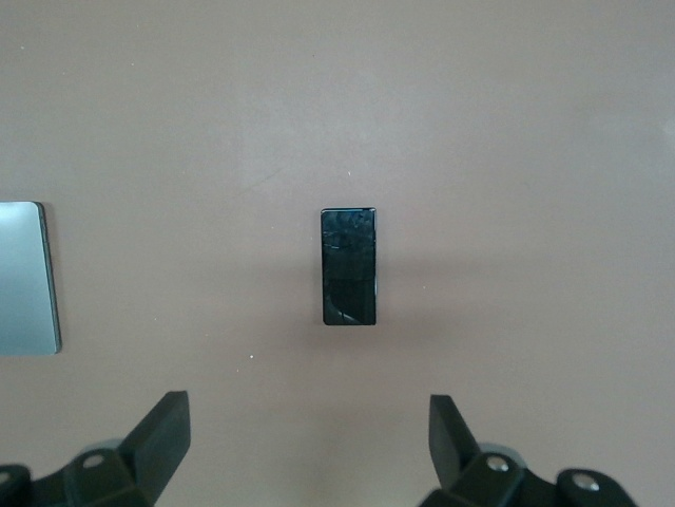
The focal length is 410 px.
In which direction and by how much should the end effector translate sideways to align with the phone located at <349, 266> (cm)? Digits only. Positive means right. 2.7
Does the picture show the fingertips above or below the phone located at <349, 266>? below
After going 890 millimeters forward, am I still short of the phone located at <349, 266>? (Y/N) N
